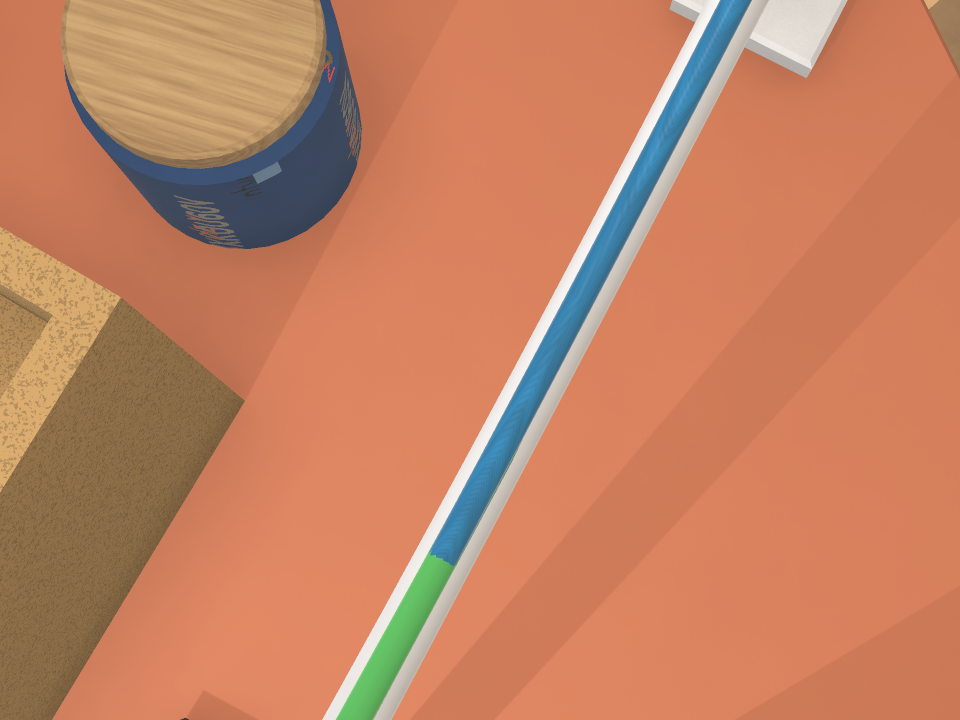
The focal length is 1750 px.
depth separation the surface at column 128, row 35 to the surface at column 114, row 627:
3.9 inches
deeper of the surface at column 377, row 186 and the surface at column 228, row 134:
the surface at column 377, row 186
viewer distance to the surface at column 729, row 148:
25.6 inches
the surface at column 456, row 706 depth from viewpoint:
24.6 inches
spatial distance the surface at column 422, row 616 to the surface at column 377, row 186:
12.1 inches
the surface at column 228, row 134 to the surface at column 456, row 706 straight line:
8.9 inches
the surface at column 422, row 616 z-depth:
14.5 inches
